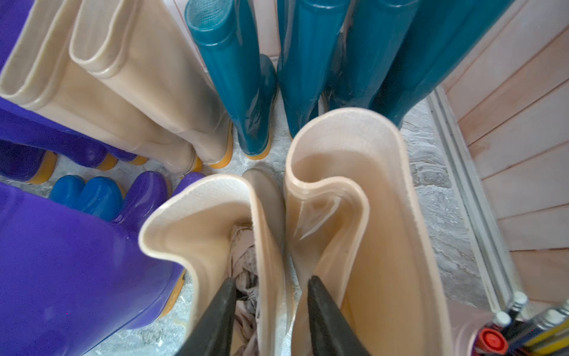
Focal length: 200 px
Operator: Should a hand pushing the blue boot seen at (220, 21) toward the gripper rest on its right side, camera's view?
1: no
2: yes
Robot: 1
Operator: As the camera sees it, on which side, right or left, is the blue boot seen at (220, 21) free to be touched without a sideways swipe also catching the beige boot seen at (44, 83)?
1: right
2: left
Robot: 1
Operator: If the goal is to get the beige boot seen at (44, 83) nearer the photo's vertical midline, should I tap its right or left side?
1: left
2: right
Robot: 1
